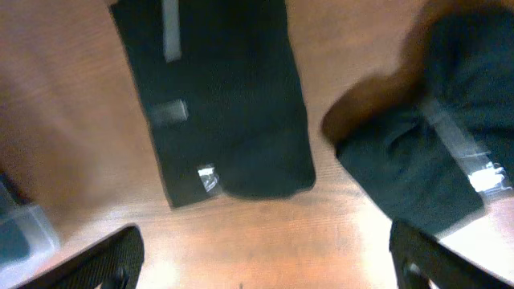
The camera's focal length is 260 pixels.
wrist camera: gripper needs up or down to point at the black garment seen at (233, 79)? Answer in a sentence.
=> In image space, the end effector points at the black garment seen at (233, 79) after moving up.
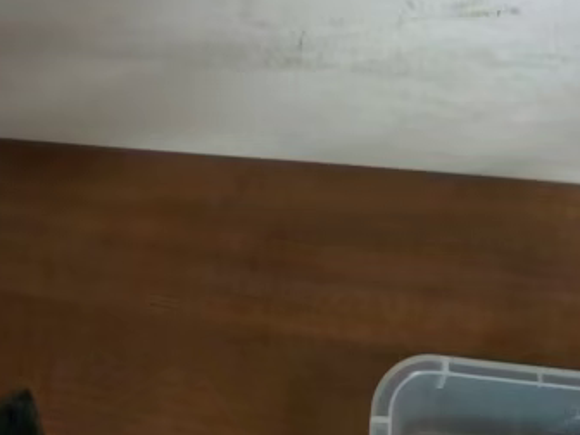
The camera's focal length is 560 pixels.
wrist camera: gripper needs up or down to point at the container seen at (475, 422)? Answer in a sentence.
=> In image space, the end effector points at the container seen at (475, 422) after moving down.
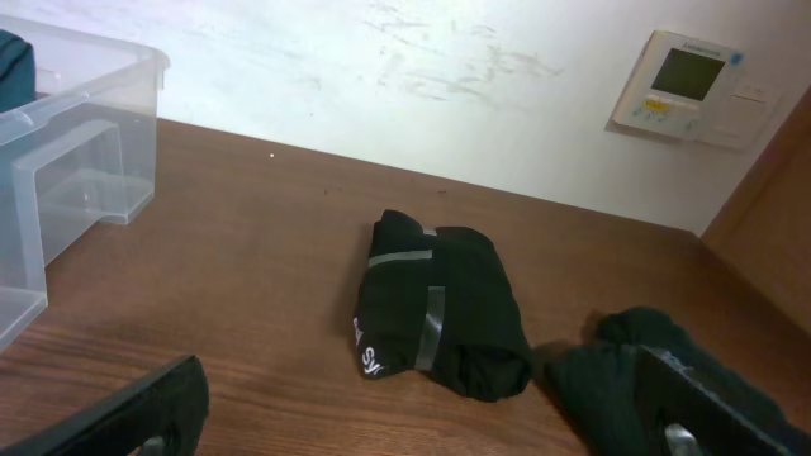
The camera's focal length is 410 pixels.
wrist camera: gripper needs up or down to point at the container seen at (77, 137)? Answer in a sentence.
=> In image space, the end effector points at the container seen at (77, 137) after moving up.
